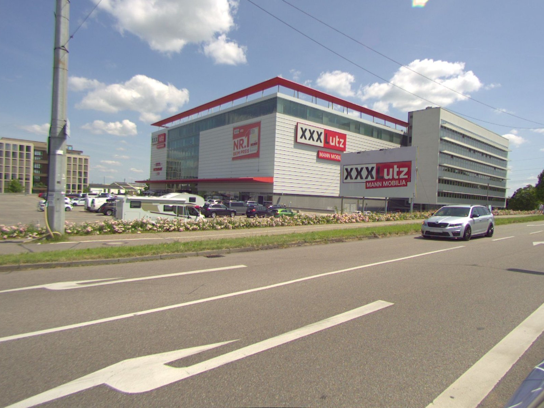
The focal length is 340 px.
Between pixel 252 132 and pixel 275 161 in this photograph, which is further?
pixel 252 132

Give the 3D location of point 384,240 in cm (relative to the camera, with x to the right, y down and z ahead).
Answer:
(426, 135, 1276)

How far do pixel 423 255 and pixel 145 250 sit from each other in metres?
7.48

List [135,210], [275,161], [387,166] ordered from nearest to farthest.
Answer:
[135,210]
[387,166]
[275,161]

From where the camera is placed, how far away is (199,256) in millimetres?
9140

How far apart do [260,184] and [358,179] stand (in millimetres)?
46393

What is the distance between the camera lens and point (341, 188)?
3391 centimetres

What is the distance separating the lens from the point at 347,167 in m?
33.3

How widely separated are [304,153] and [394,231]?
6518cm

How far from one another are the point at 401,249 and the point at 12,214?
46071 mm

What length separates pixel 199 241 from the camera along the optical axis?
33.8ft

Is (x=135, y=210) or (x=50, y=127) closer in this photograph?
(x=50, y=127)

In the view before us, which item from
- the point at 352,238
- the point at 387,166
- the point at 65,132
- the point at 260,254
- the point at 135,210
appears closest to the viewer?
the point at 260,254

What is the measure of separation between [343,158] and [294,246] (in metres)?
24.2

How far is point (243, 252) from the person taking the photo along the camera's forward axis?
995cm

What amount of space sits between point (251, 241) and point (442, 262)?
542 cm

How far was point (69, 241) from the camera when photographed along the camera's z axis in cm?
1106

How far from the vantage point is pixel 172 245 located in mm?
9607

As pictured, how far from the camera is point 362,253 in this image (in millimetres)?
9713

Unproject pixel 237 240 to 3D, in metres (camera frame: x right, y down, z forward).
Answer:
(-1.09, 1.12, 10.78)

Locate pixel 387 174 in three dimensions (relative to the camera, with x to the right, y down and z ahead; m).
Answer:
(10.30, -2.57, 29.93)

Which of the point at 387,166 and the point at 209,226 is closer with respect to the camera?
the point at 209,226

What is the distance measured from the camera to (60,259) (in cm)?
804
